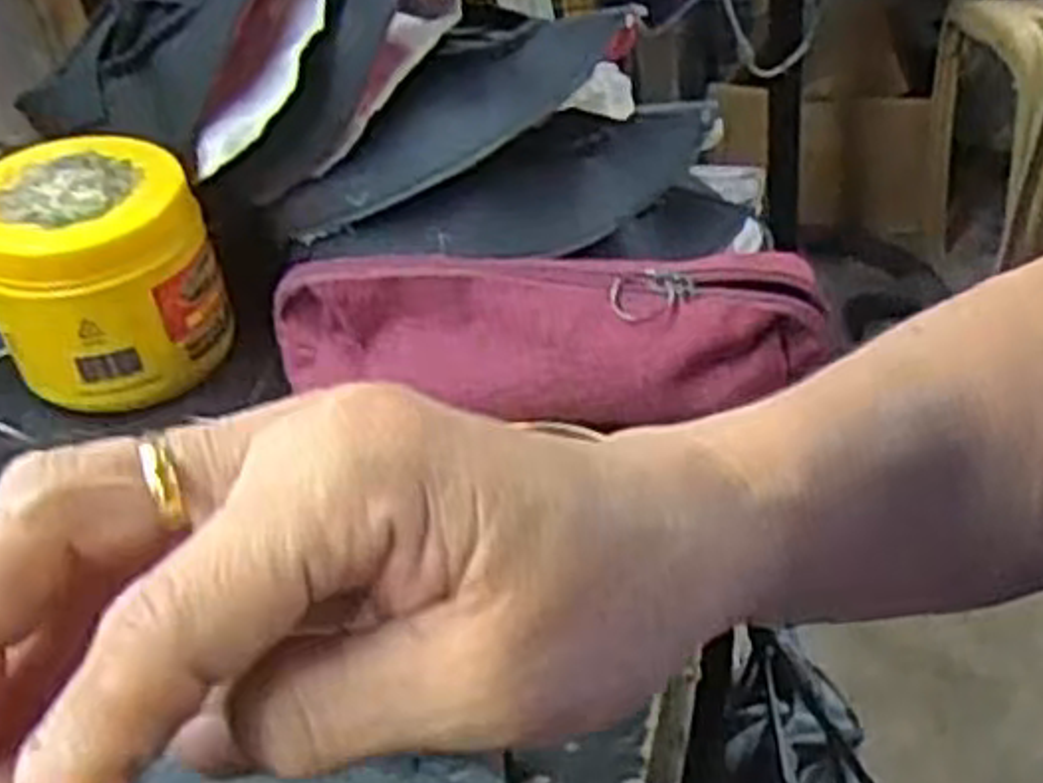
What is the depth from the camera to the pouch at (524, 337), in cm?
52.7
